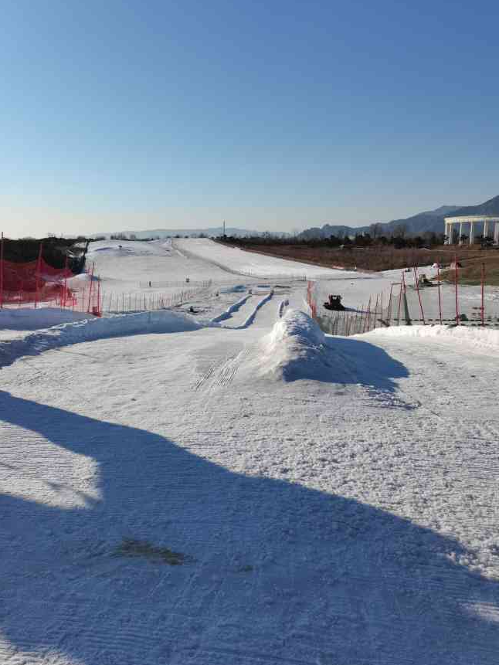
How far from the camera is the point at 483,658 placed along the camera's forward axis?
8.66 ft

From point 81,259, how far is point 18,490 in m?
58.6

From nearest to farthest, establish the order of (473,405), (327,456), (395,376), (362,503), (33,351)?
(362,503), (327,456), (473,405), (395,376), (33,351)

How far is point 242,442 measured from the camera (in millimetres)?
5191

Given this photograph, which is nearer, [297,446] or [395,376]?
[297,446]

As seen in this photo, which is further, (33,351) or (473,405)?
(33,351)

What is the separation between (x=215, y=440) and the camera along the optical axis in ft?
17.2

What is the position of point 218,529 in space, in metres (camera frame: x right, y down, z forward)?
(-0.22, 1.38, 3.66)

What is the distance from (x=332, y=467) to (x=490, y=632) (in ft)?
6.39

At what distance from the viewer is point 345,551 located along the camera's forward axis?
3440mm

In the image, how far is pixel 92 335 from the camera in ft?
41.2

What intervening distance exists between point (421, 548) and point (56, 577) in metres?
2.34

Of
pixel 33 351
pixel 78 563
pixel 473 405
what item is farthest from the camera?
pixel 33 351

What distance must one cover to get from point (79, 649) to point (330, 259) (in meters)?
75.5

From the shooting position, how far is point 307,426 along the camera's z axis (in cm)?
561

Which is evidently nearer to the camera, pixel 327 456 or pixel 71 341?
pixel 327 456

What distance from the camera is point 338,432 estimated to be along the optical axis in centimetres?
547

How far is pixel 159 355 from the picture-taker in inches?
380

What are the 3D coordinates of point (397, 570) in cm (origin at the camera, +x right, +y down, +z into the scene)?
(92, 148, 327)

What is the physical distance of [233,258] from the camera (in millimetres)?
71357

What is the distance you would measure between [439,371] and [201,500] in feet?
18.1

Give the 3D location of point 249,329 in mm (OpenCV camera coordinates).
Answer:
(-14, -105, 17970)

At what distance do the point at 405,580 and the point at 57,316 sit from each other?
1397cm
